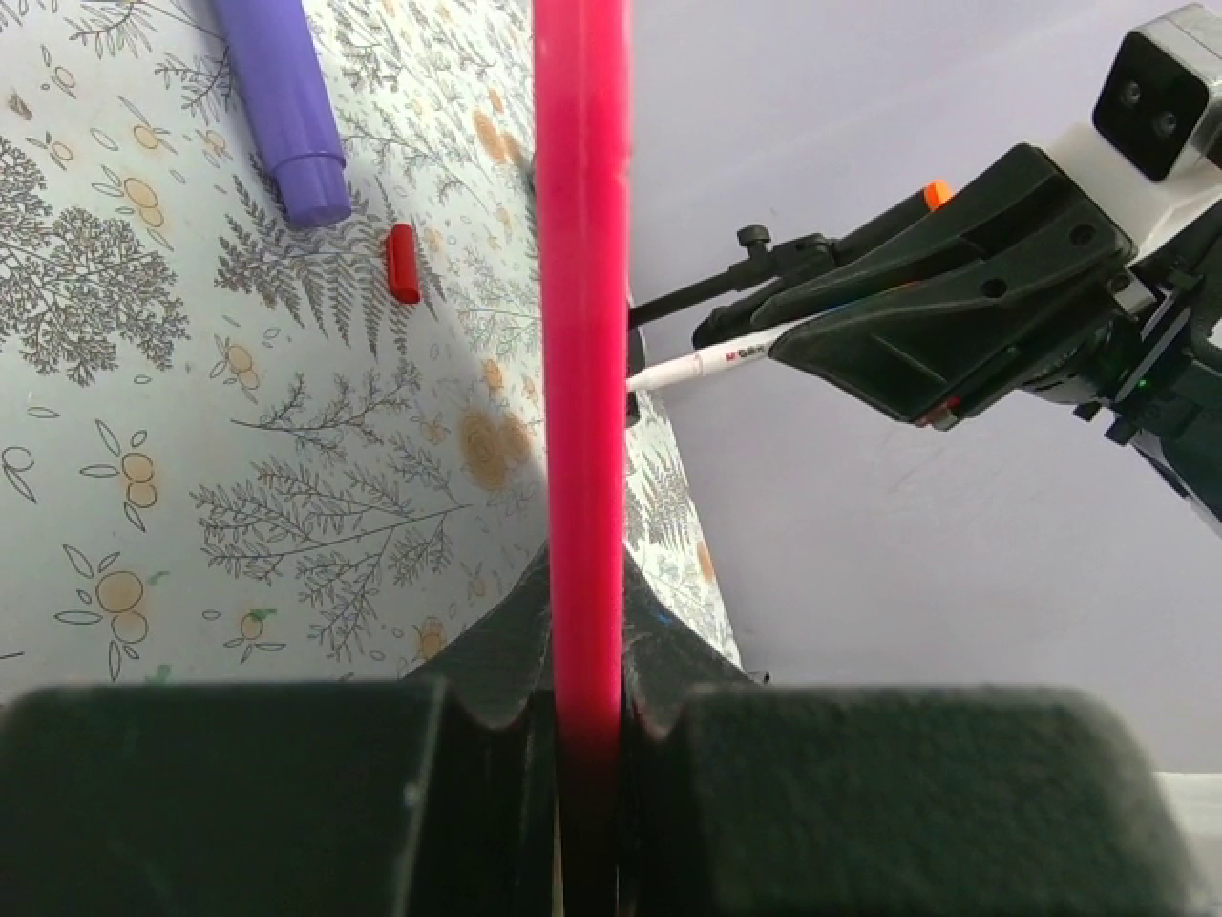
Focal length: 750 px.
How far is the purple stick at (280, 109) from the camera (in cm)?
29.3
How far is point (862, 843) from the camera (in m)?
0.031
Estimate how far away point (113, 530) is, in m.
0.201
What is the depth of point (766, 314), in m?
0.282
